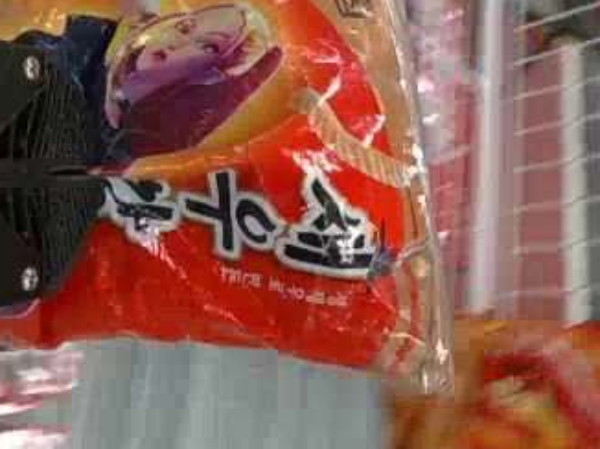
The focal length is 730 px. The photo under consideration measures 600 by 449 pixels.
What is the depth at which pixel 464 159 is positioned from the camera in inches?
19.04

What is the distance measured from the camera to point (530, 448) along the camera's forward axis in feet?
1.057

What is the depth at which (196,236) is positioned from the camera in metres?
0.174

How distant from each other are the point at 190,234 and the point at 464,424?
0.219 m

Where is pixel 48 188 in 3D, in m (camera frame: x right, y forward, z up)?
(-0.053, 0.157, 0.008)

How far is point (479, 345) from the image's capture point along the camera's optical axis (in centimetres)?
35.2

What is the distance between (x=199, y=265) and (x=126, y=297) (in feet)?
0.067

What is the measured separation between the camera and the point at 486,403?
1.111 ft

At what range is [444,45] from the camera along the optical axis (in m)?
0.488

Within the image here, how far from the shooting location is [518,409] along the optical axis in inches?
12.92

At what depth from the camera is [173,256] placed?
0.576ft

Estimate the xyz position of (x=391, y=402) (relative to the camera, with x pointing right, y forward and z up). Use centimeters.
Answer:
(4.7, 37.6, -9.1)

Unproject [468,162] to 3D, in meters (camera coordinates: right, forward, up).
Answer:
(0.114, 0.484, 0.042)

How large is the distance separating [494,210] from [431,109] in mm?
80

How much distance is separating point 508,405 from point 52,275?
239 mm

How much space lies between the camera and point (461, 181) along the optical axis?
18.85 inches
